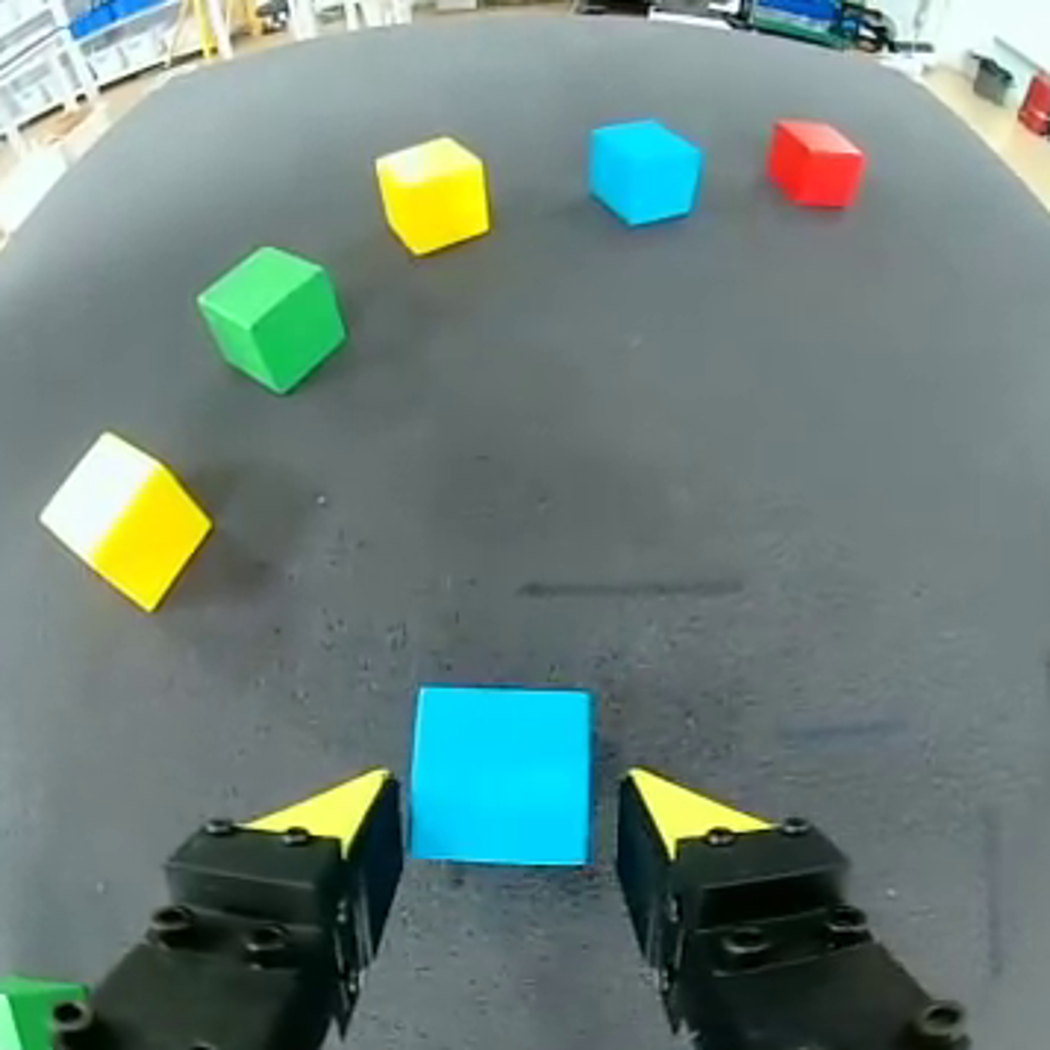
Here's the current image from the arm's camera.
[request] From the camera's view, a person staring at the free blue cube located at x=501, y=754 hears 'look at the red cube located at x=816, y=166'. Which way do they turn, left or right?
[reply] right
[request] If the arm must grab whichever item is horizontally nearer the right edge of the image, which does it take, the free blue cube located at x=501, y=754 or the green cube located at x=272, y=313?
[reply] the free blue cube
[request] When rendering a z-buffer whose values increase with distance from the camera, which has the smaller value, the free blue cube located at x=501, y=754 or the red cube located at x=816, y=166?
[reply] the free blue cube
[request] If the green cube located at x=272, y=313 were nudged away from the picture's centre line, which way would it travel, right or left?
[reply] left
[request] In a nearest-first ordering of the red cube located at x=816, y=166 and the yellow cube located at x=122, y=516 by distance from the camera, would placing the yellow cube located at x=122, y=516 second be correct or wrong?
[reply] wrong
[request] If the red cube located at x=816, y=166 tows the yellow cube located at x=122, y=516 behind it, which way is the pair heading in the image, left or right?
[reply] right
